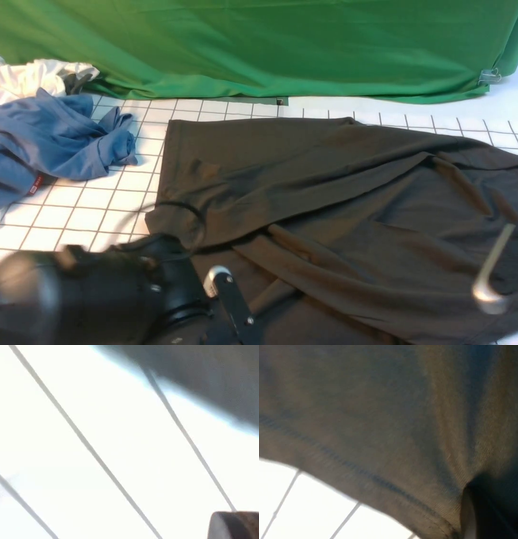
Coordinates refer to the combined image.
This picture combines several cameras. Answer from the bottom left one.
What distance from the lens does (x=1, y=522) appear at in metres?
0.20

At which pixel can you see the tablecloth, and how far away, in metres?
(6, 444), 0.189 metres

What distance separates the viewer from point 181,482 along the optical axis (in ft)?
0.75

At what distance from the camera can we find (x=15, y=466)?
194 mm

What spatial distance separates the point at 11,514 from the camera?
0.657 feet

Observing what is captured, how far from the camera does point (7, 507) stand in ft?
0.65

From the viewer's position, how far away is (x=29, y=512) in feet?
0.67

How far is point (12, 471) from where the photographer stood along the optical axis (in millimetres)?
194

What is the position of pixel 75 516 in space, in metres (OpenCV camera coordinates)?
(-0.027, 0.037, 0.212)

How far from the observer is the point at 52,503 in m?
0.21

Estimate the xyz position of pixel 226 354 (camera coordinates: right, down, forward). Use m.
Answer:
(0.046, -0.042, 0.213)
